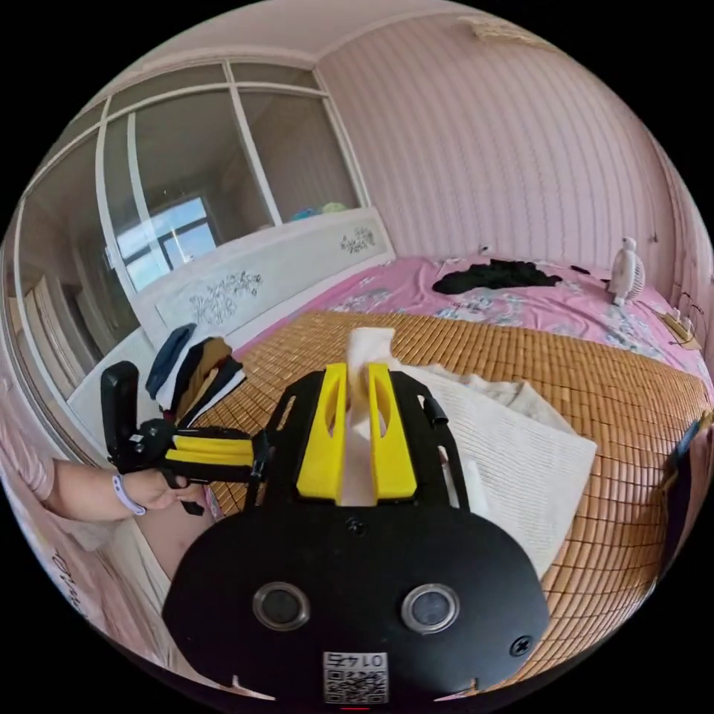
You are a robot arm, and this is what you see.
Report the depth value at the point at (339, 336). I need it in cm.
76.7

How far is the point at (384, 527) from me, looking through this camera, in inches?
1.7

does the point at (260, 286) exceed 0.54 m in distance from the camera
yes

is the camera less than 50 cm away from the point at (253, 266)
no

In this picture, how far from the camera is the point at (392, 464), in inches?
2.5

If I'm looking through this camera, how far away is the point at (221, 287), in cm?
85.1

